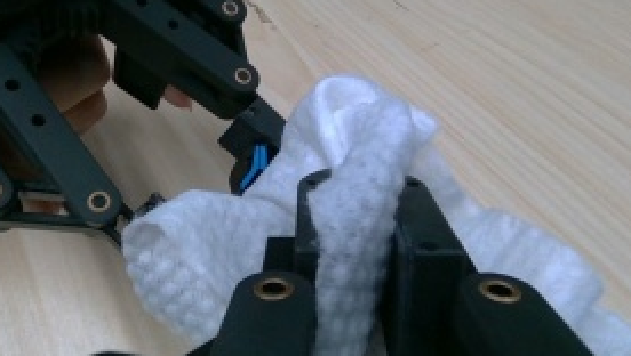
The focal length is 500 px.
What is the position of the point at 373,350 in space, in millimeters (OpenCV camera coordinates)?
(9, 28, 81)

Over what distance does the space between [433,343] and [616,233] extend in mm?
166

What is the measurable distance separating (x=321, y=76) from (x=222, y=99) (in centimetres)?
12.1

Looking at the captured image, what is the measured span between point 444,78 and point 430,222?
20.2cm

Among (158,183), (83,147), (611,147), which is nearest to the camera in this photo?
(83,147)

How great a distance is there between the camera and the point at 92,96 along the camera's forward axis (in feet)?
0.561

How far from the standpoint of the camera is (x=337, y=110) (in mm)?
88

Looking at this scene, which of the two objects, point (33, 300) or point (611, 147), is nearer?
point (33, 300)

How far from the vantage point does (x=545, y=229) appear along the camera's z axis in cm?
20.1

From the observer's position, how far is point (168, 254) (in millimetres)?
77

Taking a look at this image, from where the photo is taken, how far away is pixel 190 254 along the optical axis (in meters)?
0.077

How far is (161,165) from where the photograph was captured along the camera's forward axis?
215 millimetres

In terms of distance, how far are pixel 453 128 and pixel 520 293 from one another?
0.180 m

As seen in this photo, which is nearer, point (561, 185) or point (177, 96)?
point (177, 96)

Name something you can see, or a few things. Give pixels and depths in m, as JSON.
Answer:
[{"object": "white wipe", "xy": [350, 197], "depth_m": 0.079}]

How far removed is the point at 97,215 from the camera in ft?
0.370

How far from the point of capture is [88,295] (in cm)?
17.5

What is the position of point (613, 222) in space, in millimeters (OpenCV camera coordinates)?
(122, 18, 205)
